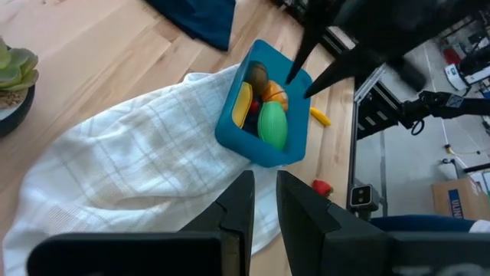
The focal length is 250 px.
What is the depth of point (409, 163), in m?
2.91
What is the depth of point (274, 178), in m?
0.41
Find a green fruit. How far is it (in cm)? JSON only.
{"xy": [272, 121], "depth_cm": 38.8}
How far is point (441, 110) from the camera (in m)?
0.75
